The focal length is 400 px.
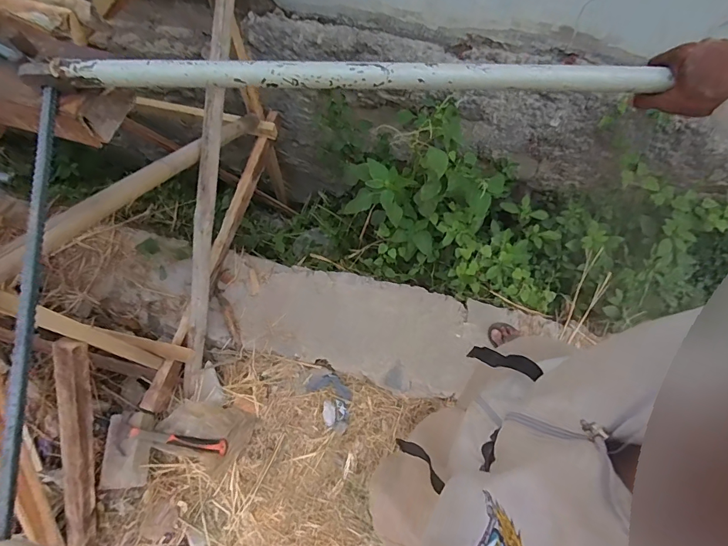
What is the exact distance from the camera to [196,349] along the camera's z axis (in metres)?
1.38

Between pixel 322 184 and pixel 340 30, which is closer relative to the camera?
pixel 340 30

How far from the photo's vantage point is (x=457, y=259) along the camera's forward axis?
5.216 feet

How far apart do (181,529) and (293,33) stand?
171.5 cm

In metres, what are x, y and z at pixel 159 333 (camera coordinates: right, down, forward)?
(-0.774, 0.228, 1.530)

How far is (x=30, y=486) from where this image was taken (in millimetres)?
1090

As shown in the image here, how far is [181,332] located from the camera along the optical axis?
1.38m

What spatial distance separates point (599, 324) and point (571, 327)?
0.466 feet

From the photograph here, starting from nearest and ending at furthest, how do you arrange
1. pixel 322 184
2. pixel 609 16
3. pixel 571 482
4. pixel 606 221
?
pixel 571 482 < pixel 609 16 < pixel 606 221 < pixel 322 184

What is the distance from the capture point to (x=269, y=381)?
1.42 meters

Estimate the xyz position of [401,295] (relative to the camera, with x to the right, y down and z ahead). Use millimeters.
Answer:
(141, 82, 1501)

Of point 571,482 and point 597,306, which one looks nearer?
point 571,482

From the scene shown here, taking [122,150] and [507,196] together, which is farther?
[122,150]

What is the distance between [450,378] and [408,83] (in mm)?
1078

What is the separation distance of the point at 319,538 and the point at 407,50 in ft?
5.46

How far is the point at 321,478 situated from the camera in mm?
1331

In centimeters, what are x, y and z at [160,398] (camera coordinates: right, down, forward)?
(-66.2, 41.0, 131.7)

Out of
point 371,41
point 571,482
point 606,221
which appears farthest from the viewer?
point 606,221

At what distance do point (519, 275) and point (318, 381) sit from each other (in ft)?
2.87

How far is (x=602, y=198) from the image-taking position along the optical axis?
5.560 feet

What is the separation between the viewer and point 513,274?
161.0 centimetres

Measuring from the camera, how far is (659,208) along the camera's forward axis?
62.33 inches

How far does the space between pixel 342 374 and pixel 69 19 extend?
115.3 centimetres
